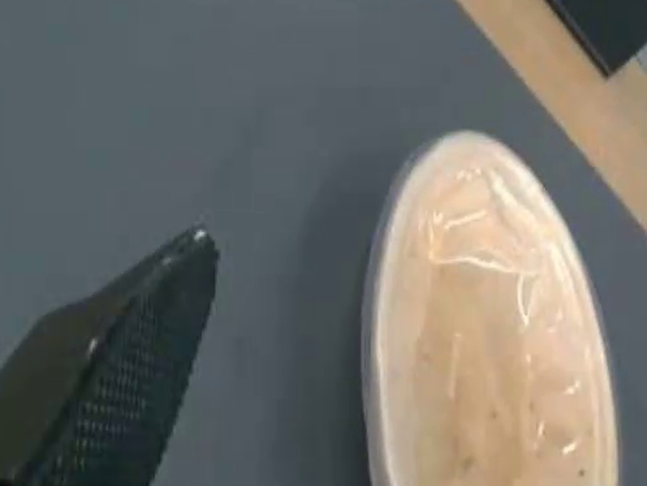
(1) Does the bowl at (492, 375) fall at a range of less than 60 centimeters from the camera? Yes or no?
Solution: yes
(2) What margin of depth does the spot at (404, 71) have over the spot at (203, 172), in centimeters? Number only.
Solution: 12.4
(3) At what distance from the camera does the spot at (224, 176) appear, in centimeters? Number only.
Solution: 30.7
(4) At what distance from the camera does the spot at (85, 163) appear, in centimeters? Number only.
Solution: 27.0
